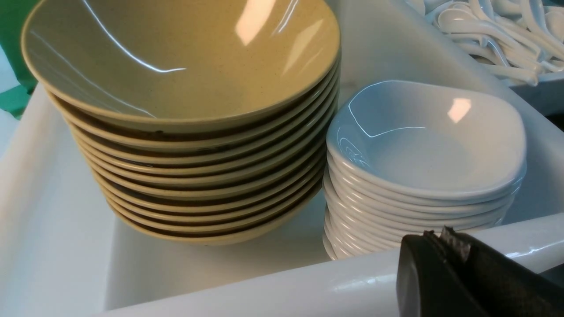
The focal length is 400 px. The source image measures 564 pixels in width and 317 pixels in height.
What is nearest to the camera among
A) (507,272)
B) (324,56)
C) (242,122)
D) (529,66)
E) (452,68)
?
(507,272)

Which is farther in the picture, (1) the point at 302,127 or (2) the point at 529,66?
(2) the point at 529,66

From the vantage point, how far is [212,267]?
0.376 metres

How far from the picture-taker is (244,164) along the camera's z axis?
0.252m

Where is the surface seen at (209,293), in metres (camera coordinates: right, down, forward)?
(-0.037, 0.065, 0.200)

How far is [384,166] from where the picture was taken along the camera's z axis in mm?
281

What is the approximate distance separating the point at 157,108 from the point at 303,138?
13.3 cm

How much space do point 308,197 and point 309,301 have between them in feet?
0.421

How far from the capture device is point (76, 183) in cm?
36.1

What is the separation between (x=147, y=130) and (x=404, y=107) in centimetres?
19.8

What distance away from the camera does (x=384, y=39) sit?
1.629ft

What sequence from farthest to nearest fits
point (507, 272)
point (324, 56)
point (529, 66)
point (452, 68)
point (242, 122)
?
point (529, 66) > point (452, 68) > point (324, 56) > point (242, 122) > point (507, 272)

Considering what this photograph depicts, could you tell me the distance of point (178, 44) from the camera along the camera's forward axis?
356 mm

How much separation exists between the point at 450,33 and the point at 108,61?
0.460 metres

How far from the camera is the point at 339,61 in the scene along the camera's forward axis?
0.287 meters

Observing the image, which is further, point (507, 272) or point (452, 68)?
point (452, 68)

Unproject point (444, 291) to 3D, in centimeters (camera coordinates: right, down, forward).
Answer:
(3.3, 2.7, 8.3)

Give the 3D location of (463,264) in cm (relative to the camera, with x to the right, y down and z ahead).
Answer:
(4.2, 2.4, 9.4)

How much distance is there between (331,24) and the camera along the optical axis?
1.018 ft

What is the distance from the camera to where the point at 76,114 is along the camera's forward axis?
241 mm

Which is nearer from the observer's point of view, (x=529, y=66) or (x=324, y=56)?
(x=324, y=56)

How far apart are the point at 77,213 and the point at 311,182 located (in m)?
0.214

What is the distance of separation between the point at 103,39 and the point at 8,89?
423 millimetres
